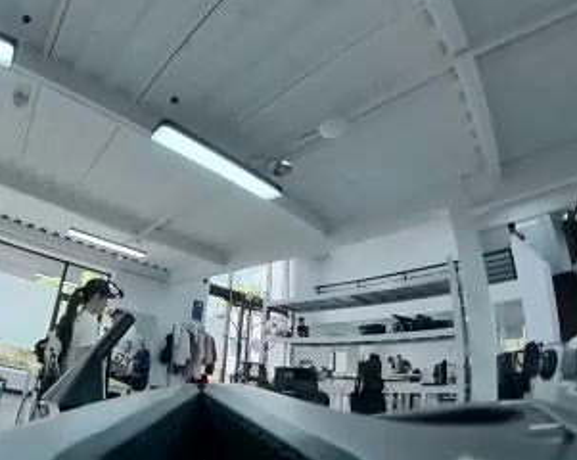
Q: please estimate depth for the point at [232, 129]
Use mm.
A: 2039
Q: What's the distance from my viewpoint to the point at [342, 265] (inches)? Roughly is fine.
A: 283
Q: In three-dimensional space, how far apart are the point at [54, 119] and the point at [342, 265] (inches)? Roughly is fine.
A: 257
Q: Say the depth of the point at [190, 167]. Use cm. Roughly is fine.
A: 243
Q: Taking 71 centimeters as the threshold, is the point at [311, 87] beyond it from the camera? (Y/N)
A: Y.
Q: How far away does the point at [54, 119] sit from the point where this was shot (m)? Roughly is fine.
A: 1.66
